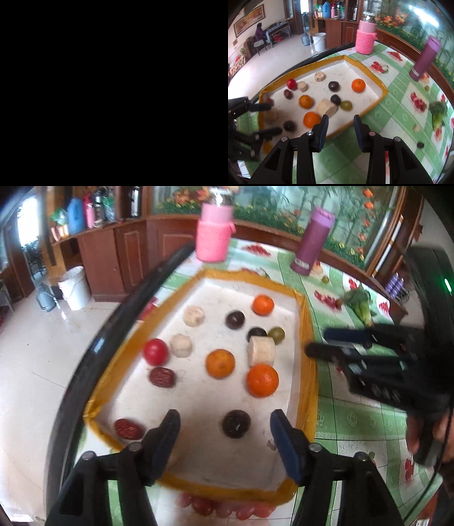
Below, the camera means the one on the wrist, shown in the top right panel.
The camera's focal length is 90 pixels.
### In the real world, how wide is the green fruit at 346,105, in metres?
0.027 metres

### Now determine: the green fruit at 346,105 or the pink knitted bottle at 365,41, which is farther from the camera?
The pink knitted bottle

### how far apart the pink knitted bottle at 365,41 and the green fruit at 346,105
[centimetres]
25.7 centimetres

